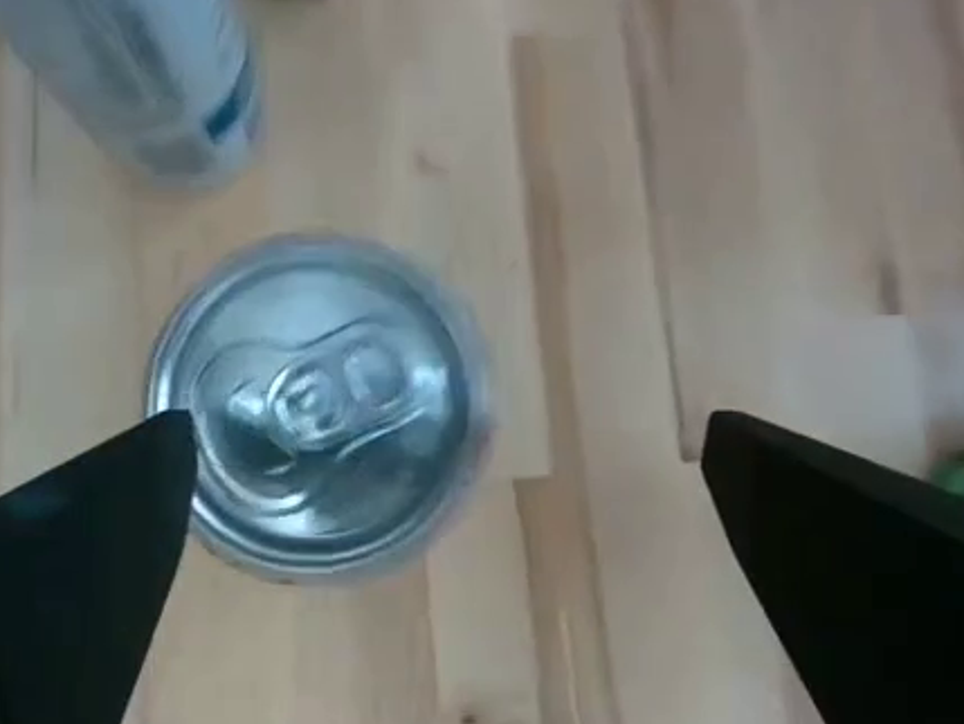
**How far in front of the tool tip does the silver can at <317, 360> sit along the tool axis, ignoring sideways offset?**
1.5 centimeters

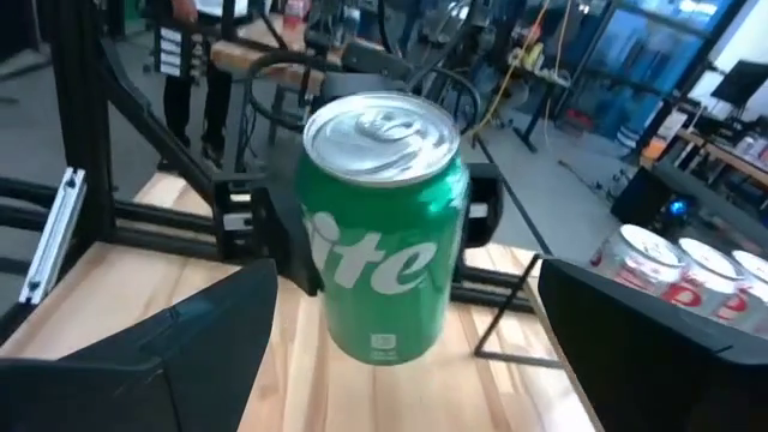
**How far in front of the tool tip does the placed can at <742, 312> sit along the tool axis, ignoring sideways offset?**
20.8 centimeters

